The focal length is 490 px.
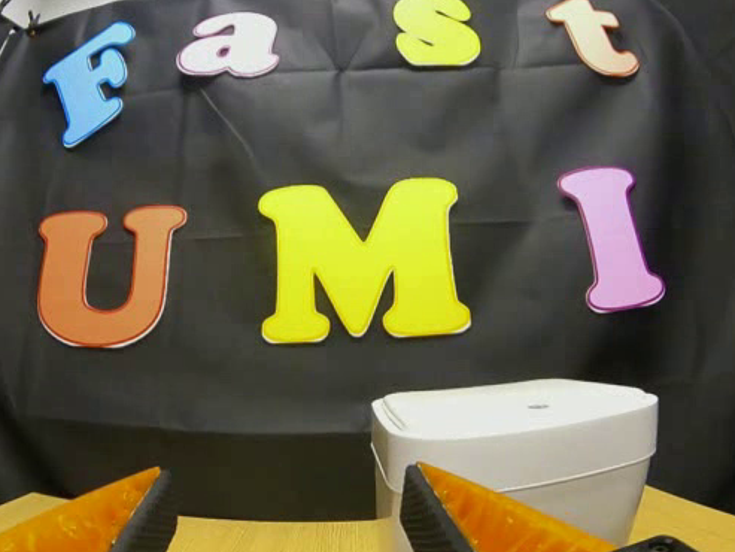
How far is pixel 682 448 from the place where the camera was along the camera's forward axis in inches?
26.06

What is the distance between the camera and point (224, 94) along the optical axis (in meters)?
0.786

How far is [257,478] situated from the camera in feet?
2.056

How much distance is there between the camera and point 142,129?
2.503ft

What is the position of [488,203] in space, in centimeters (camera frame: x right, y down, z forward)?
(19.7, -13.1, 74.3)

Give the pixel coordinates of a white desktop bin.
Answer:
[527, 473]

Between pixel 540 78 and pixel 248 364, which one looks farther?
pixel 540 78

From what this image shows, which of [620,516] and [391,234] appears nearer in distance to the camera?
[620,516]

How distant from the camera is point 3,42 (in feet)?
2.621

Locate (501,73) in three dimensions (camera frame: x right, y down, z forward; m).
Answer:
(0.271, -0.436, 0.821)

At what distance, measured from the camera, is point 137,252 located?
27.52 inches

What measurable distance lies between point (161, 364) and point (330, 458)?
29.8cm

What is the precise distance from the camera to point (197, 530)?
559 millimetres

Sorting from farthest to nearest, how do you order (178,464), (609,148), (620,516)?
1. (609,148)
2. (178,464)
3. (620,516)

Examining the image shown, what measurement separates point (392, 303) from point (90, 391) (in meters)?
0.501

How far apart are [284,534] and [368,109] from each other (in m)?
0.781

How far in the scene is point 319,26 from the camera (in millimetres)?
836

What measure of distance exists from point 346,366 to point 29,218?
2.110 feet
